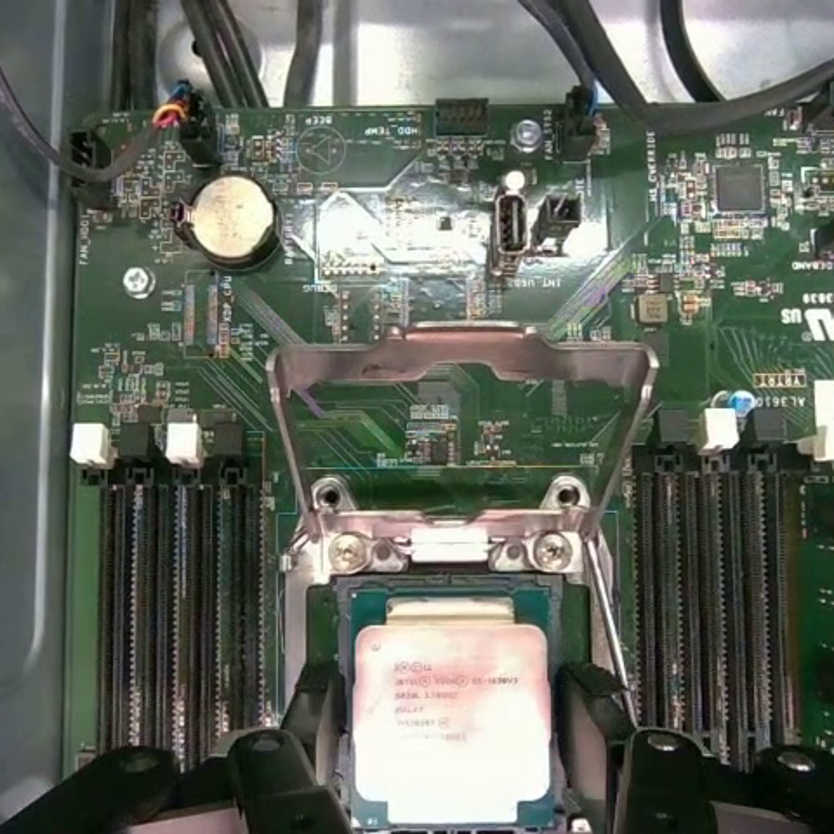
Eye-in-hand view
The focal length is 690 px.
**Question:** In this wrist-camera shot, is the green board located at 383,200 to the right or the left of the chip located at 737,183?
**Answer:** Left

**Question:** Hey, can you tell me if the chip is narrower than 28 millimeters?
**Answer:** Yes

